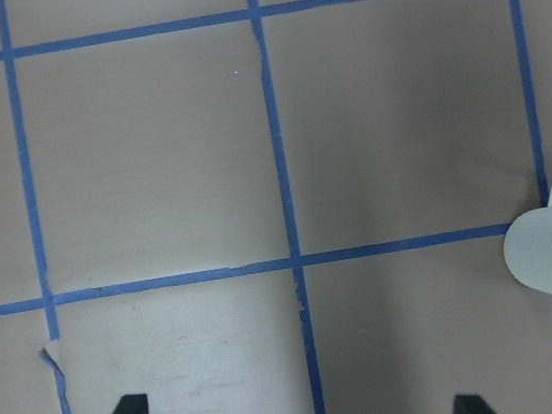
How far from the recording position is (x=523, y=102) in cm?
48.3

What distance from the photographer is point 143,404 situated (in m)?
0.137

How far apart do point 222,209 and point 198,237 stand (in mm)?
35

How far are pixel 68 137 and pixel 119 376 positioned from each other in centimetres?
23.4

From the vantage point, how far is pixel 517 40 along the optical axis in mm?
484

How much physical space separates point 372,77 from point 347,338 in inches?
9.73

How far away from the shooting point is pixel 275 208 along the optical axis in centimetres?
47.3

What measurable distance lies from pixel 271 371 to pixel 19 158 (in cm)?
31.4

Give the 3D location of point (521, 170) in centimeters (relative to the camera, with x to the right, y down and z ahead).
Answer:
(23.2, -3.4, 48.1)

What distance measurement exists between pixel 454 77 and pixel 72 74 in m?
0.362

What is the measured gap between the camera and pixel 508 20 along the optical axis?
0.485m

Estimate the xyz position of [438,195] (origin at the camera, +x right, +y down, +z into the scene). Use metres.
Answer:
(0.154, -0.011, 0.478)

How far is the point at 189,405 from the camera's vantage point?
0.465 metres

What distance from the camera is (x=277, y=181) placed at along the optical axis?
47.4 centimetres

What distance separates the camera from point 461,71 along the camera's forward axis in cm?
48.2

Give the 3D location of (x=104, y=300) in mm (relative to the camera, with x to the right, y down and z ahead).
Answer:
(-163, 89, 466)

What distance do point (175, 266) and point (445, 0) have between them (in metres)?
0.358

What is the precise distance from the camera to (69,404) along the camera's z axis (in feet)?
1.517
